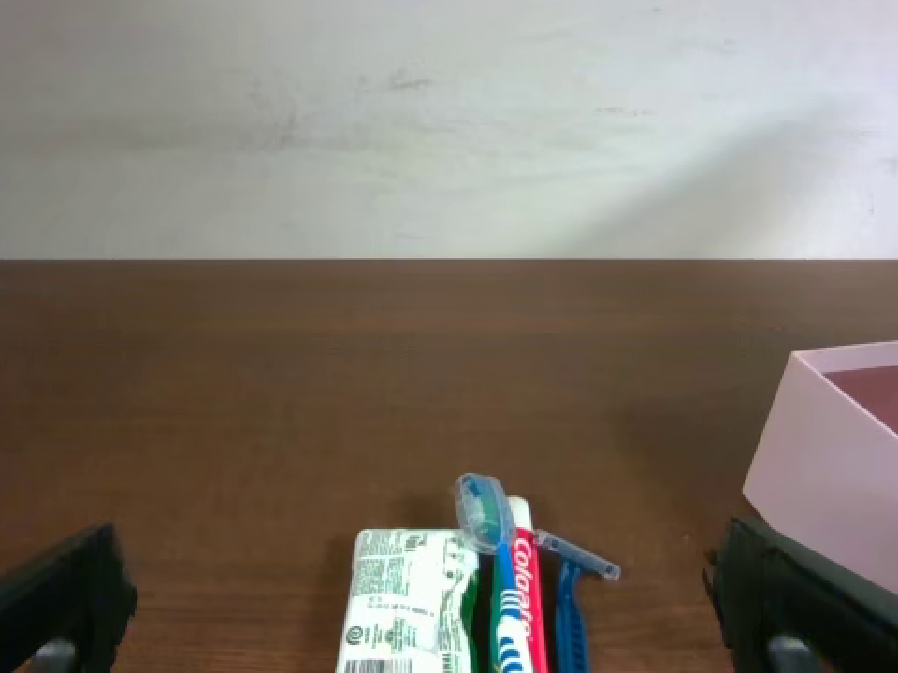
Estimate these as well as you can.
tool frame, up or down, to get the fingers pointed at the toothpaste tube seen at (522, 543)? down
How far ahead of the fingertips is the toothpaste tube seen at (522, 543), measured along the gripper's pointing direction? about 13.9 cm
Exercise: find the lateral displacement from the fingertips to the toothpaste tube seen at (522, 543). 4.5 cm to the right
